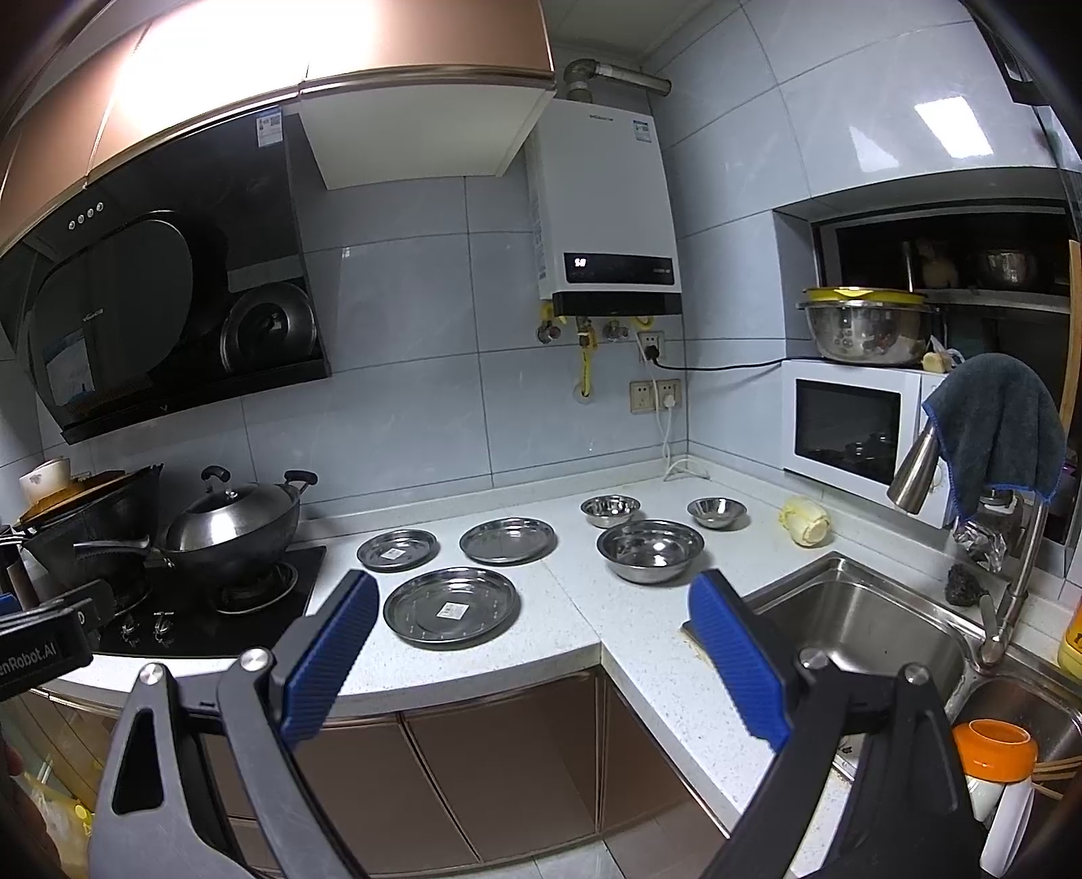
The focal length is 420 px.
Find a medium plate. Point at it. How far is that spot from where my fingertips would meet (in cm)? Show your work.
Where the fingertips would meet: pixel (541, 567), depth: about 12.9 cm
Medium plate: pixel (508, 539), depth: about 81.1 cm
Forward = object depth - fingertip depth = 81.1 - 12.9 = 68.2 cm
Right of the fingertips: about -5.9 cm
Down from the fingertips: about 13.7 cm
Total distance = sqrt(forward^2 + right^2 + down^2) = sqrt(68.2^2 + (-5.9)^2 + 13.7^2) = 69.8 cm
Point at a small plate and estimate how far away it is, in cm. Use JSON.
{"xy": [397, 548], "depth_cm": 80.6}
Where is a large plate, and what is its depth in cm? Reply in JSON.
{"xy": [452, 607], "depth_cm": 59.9}
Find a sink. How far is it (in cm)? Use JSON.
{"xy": [859, 629], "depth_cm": 47.1}
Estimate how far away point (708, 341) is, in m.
1.000
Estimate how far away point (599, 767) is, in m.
0.570
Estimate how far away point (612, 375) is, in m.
1.037
